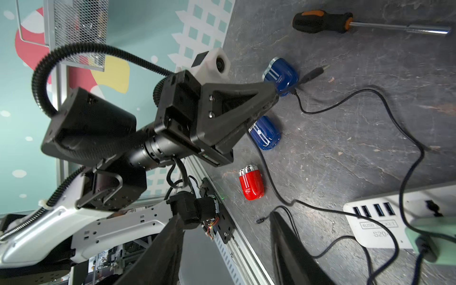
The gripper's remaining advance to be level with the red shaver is eight inches.
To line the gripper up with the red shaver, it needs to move two inches to the right.
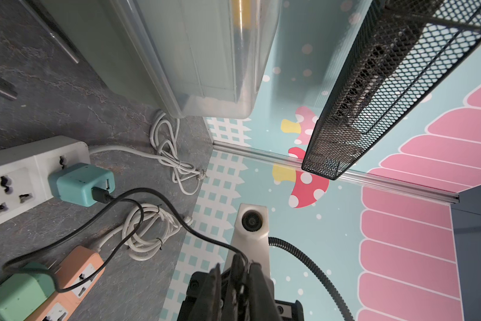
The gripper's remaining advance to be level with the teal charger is four inches.
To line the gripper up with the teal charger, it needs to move six inches to the left.
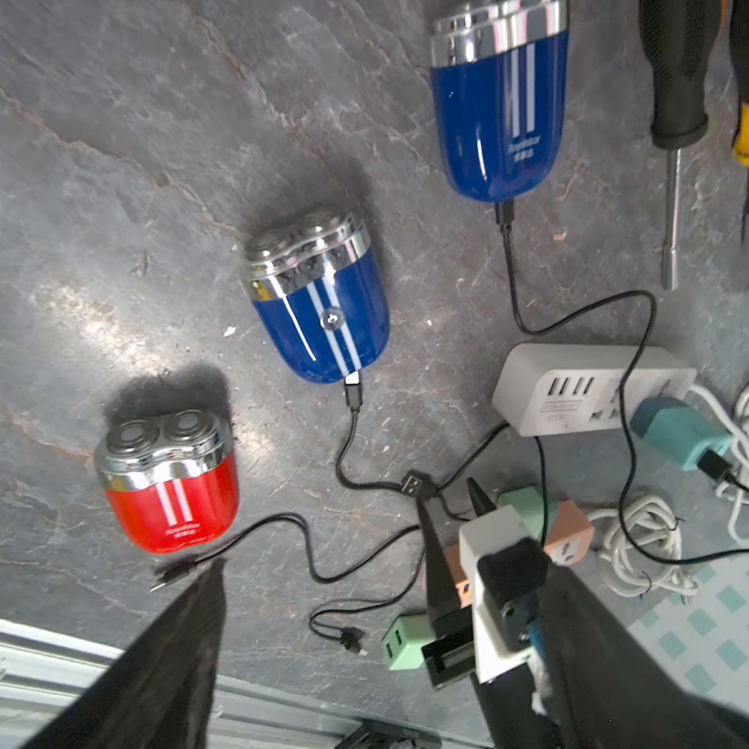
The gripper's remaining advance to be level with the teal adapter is seven inches.
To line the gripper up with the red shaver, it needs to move four inches to the left.
